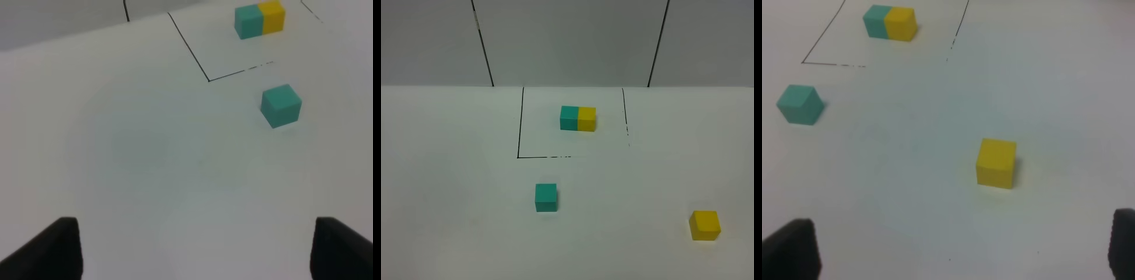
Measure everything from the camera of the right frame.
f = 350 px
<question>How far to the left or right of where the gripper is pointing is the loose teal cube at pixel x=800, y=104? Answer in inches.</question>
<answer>left: 7</answer>
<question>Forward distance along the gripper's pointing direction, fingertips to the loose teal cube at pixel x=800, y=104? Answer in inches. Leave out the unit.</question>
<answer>14</answer>
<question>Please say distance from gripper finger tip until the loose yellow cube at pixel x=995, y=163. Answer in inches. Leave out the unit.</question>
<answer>11</answer>
